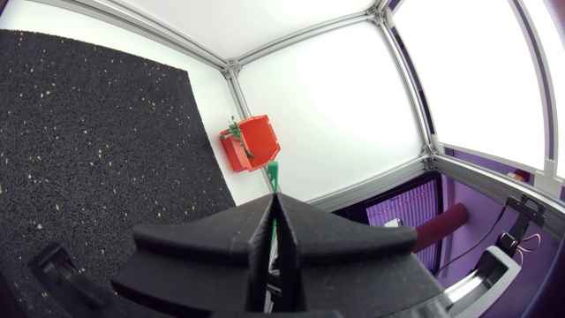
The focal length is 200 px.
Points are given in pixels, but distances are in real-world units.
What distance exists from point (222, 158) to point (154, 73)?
1.006ft

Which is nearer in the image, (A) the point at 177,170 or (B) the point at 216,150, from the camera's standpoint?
(A) the point at 177,170

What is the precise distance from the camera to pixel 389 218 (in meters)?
2.397

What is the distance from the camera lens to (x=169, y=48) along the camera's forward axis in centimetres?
45.9

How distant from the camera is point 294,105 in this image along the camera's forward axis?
845 millimetres

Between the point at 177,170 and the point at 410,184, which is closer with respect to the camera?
the point at 177,170

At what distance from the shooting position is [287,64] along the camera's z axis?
0.826 meters

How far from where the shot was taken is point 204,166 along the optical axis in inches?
17.41

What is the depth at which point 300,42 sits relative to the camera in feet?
2.630

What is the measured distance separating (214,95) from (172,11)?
339 mm

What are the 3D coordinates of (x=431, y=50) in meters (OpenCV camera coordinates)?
(0.568, -0.338, 0.499)

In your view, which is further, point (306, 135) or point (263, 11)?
point (306, 135)

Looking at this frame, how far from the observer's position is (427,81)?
0.606 meters

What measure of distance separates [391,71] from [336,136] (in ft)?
1.298

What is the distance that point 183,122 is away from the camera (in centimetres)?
41.7

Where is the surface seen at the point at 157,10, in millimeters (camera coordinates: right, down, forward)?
(-282, -324, 342)

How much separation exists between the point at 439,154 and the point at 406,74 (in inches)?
14.93

